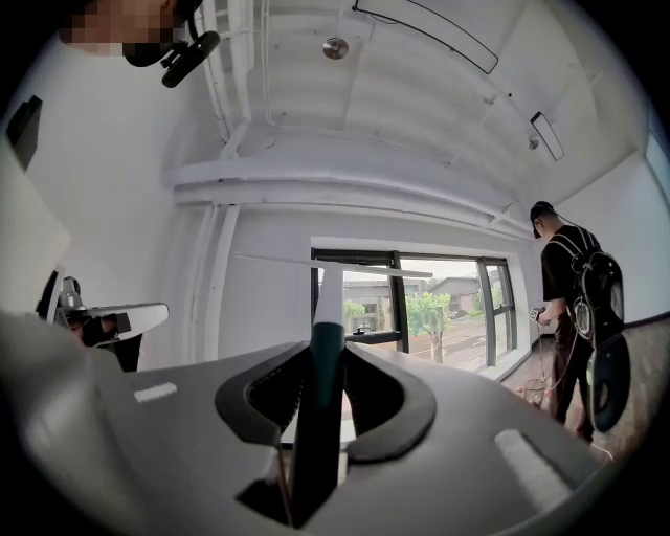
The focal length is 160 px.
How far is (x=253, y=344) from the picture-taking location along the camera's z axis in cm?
104.4

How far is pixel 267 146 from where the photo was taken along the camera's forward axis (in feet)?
4.628

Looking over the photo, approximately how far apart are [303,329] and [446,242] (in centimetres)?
171.1

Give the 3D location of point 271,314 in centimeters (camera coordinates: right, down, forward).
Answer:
(-45.6, 38.6, 113.7)

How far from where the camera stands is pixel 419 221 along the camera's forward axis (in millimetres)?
1523

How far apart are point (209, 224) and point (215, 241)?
0.148 meters

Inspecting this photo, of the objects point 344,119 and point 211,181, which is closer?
point 211,181

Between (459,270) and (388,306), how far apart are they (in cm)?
129.0

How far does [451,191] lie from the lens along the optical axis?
107.4 cm

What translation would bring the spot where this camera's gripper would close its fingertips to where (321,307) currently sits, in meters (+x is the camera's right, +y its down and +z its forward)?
(0.000, -0.022, 0.006)

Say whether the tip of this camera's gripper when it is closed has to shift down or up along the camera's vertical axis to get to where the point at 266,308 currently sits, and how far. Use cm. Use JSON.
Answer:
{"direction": "down", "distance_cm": 28.7}

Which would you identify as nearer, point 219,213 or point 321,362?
point 321,362

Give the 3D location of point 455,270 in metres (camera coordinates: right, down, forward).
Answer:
(1.769, 0.095, 1.918)

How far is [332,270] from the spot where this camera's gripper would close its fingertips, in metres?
0.059

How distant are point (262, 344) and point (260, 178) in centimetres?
121.9

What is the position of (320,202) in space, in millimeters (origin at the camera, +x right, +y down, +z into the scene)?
(-82, -476, 1180)

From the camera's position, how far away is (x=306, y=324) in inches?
45.78

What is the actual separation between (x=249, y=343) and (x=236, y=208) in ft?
3.538

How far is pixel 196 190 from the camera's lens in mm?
940

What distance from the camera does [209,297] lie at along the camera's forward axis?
92.2 centimetres

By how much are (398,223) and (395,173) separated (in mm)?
571

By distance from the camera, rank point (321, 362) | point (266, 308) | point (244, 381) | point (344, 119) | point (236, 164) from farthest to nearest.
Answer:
point (344, 119) > point (266, 308) > point (236, 164) > point (321, 362) > point (244, 381)

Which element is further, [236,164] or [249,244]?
[249,244]

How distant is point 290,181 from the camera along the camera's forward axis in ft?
3.508

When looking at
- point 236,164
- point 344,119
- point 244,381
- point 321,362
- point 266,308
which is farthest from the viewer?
point 344,119

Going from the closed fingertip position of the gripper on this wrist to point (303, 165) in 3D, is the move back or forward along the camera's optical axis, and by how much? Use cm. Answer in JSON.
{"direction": "forward", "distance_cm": 79.4}

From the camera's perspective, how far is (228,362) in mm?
62
